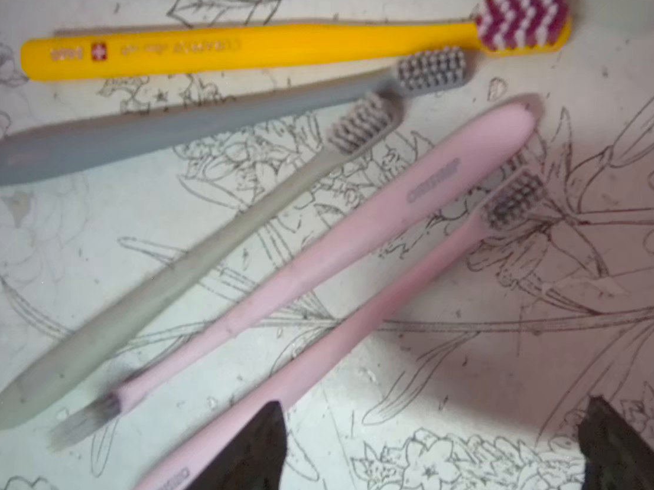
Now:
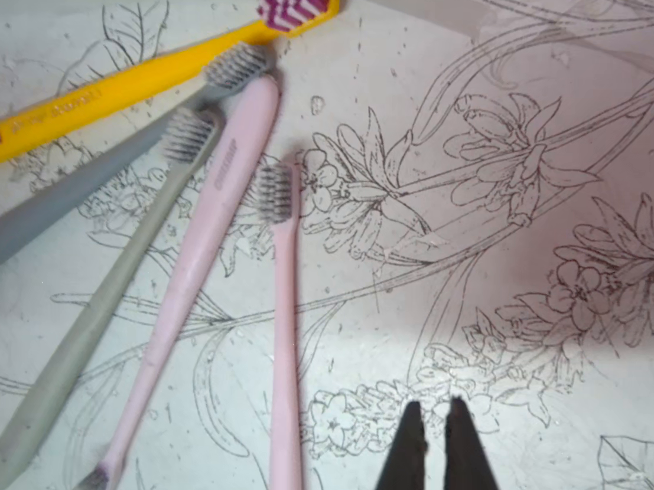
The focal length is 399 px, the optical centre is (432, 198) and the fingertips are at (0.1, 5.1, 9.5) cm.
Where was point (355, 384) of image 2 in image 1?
[468, 432]
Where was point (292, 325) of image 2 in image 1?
[408, 344]
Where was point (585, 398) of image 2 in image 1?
out of view
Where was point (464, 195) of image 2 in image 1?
out of view
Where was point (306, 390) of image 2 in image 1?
[405, 424]
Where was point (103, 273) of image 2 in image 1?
[195, 231]
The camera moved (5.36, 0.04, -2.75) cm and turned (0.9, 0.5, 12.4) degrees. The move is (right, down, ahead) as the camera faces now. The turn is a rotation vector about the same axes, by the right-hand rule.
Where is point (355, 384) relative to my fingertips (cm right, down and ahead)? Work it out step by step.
Same point in image 1: (468, 432)
Lens distortion: small
Corrected for the turn = (468, 432) rotated by (-0.9, -0.5, -12.4) degrees = (515, 427)
Shift in x = 515 - 355 = 160 px
Pixels from centre = 515 - 432 = 83 px
Depth = (focal length * move right - pixels from centre * move ahead) / shift = (399 * 5.36 - 83 * (-2.75)) / 160 = (2138.64 - (-228.25)) / 160 = 2366.89 / 160 = 14.8 cm
Right of the camera ~ -2.9 cm
Down from the camera ~ 6.4 cm
From the fingertips = (right, down, depth) - fingertips = (-2.9, 6.4, 14.8) - (0.1, 5.1, 9.5) = (-3.0, 1.3, 5.3) cm
Would closing now pinch that exact spot? no
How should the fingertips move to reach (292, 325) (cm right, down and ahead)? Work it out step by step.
Same point in image 1: (408, 344)
Lens distortion: small
Corrected for the turn = (408, 344) rotated by (-0.9, -0.5, -12.4) degrees = (437, 353)
Shift in x = 437 - 292 = 145 px
Pixels from centre = 437 - 432 = 5 px
Depth = (focal length * move right - pixels from centre * move ahead) / shift = (399 * 5.36 - 5 * (-2.75)) / 145 = (2138.64 - (-13.75)) / 145 = 2152.39 / 145 = 14.8 cm
Right of the camera ~ -5.2 cm
Down from the camera ~ 4.4 cm
From the fingertips = (right, down, depth) - fingertips = (-5.2, 4.4, 14.8) - (0.1, 5.1, 9.5) = (-5.3, -0.7, 5.3) cm
Would closing now pinch that exact spot? no
